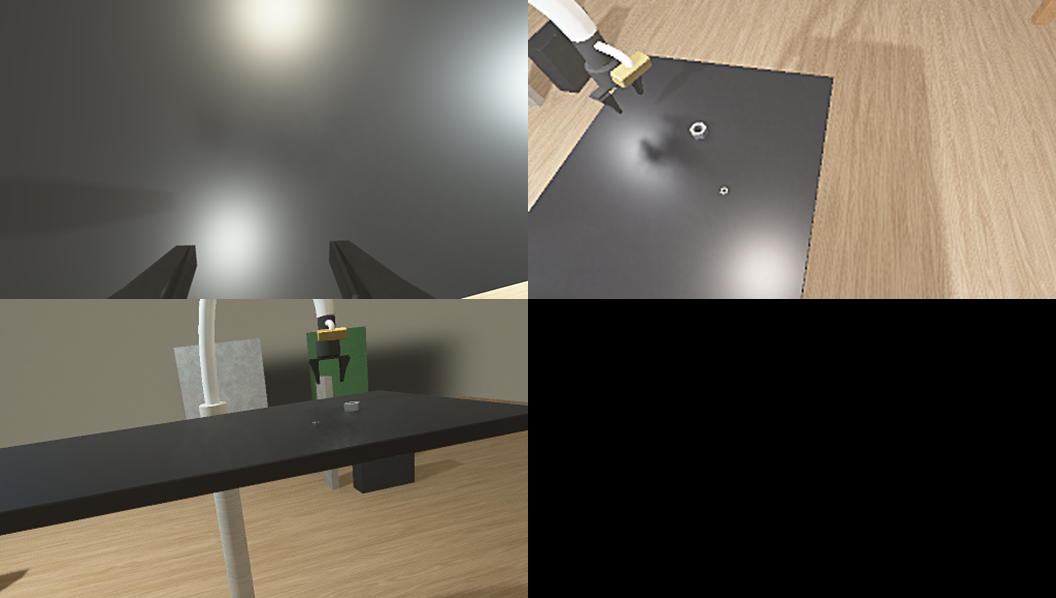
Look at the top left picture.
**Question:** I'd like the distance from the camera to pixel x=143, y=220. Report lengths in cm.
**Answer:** 17.8 cm

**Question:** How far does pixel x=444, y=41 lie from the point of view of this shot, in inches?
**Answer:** 6.2 in

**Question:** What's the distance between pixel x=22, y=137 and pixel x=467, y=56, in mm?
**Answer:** 249 mm

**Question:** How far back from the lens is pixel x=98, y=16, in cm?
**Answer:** 14.9 cm

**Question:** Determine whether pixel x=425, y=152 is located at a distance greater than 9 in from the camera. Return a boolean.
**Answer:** false

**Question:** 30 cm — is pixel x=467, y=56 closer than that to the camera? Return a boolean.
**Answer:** true

